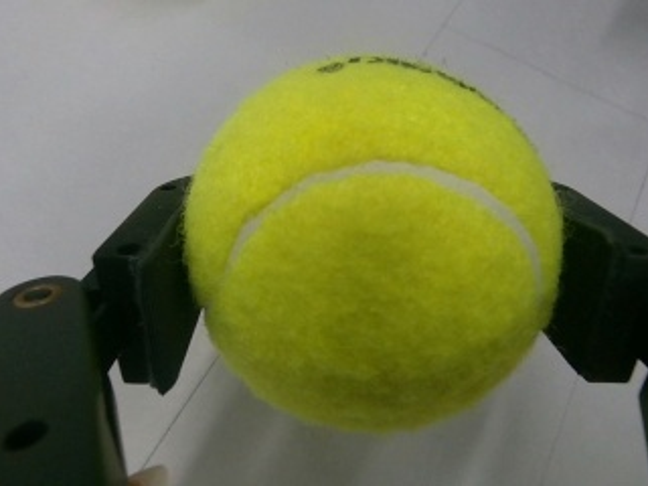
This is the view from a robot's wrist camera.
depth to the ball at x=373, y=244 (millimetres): 66
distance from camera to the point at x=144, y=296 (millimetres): 77
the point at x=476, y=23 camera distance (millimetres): 180
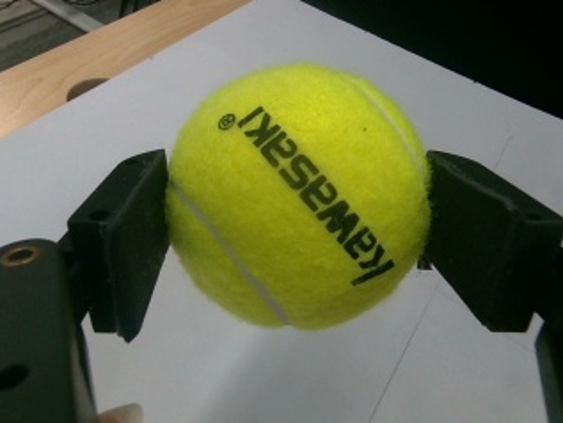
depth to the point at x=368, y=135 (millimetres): 90
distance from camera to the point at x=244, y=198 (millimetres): 90
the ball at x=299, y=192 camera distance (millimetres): 88
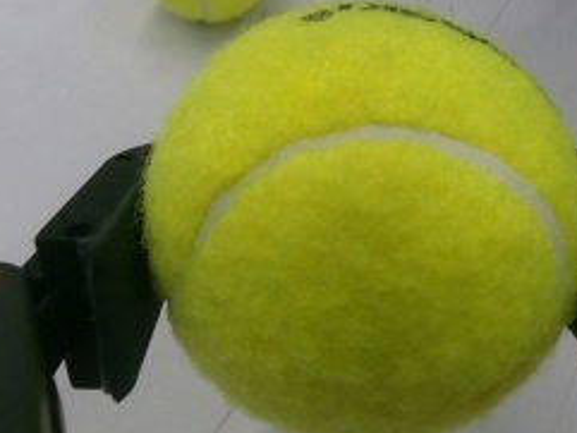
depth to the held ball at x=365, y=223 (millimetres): 65
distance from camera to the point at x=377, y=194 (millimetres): 65
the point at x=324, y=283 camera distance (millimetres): 69
